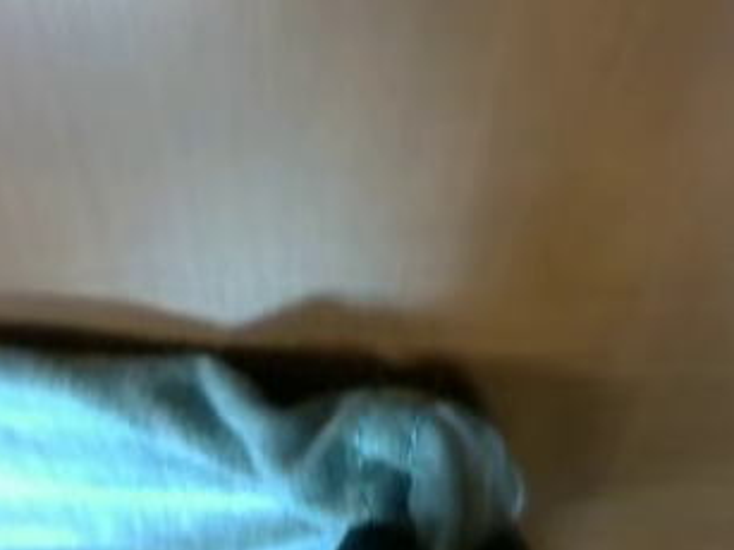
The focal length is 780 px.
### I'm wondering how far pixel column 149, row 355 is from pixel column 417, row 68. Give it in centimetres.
5.2 centimetres

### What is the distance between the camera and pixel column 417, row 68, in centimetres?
6.4 centimetres

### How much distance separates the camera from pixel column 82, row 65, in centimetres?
7.2 centimetres

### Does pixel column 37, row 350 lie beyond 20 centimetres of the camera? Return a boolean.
False

